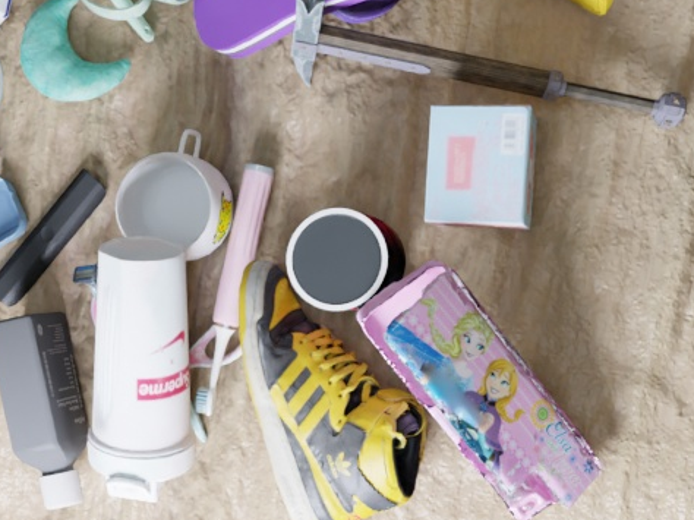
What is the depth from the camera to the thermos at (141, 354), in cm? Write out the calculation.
Opposite edges: (143, 237), (143, 502)
Real size across the view ≈ 22.5 cm
Size in pixels = 502 - 237 = 265 px
Focal length ≈ 1340 px
Depth = focal length × real size / size in pixels = 1340 × 22.5 / 265 = 113.8 cm
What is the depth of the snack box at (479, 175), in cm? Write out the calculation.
Opposite edges: (479, 105), (479, 226)
Real size across the view ≈ 9.7 cm
Size in pixels = 226 - 105 = 121 px
Depth = focal length × real size / size in pixels = 1340 × 9.7 / 121 = 107.4 cm
